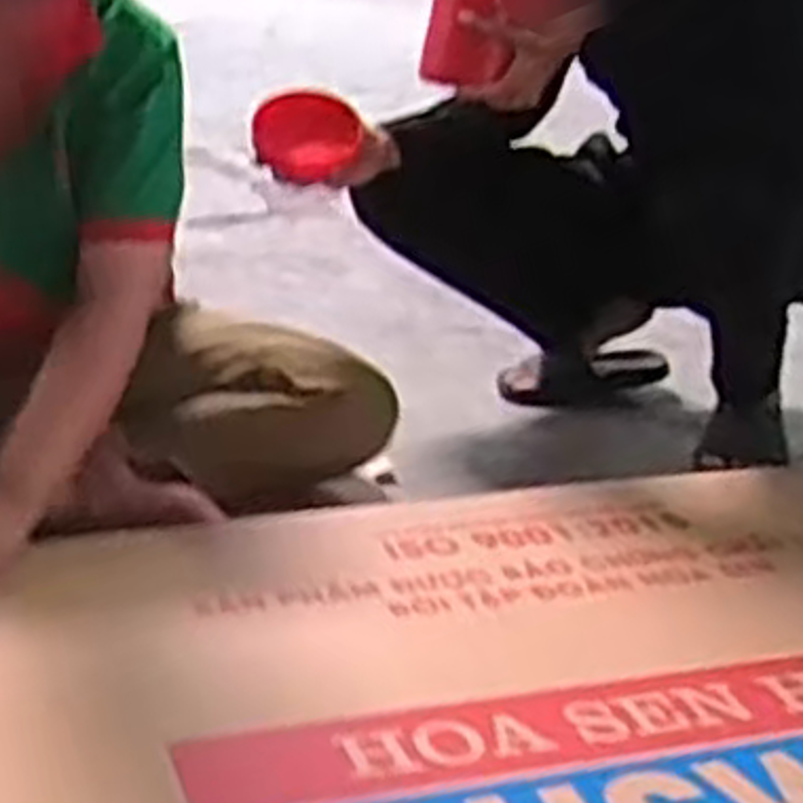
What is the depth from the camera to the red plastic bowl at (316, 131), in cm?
151.5
